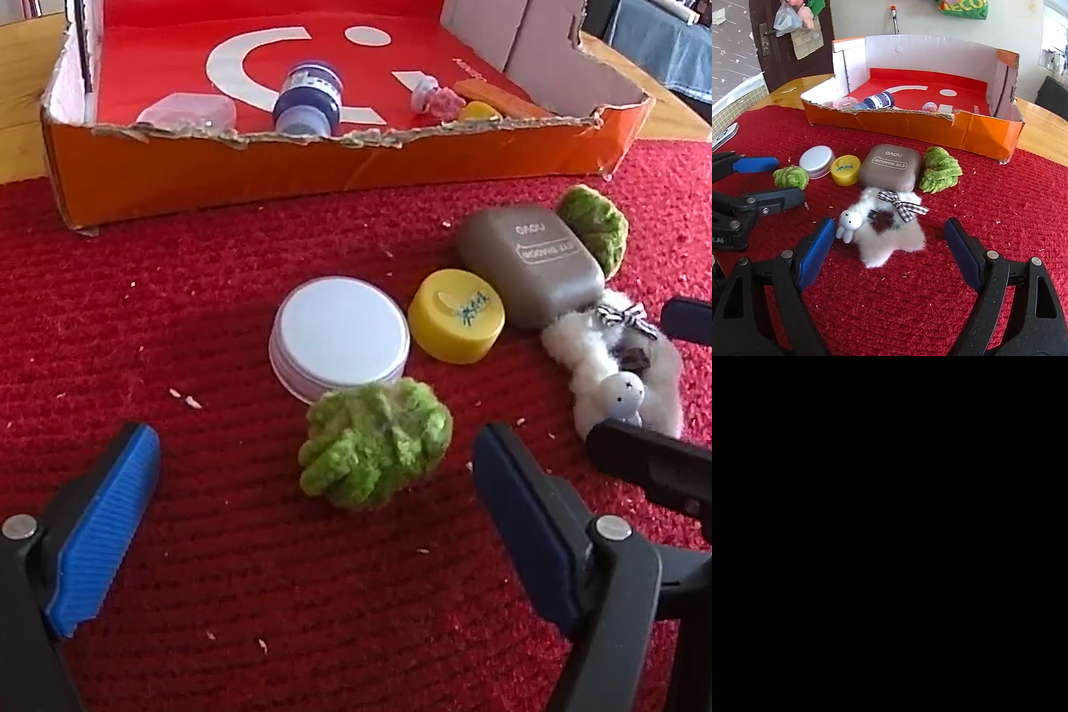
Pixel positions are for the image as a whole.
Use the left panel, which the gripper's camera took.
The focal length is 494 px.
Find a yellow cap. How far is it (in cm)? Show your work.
Pixel: (457, 316)
Opposite edges: (415, 291), (495, 342)
Size in the image = √((495 − 415)² + (342 − 291)²) = 95 px
True size ≈ 2.8 cm
Depth = focal length × true size ÷ size in the image = 494 × 2.8 ÷ 95 = 14.6 cm
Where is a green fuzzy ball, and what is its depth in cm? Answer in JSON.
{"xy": [375, 444], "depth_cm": 10.3}
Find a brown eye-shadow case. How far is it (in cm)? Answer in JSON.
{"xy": [536, 263], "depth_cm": 15.3}
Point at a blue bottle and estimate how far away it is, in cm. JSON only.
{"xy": [311, 102], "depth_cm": 17.9}
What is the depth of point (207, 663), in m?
0.086
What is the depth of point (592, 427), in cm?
12.9
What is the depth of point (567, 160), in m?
0.212
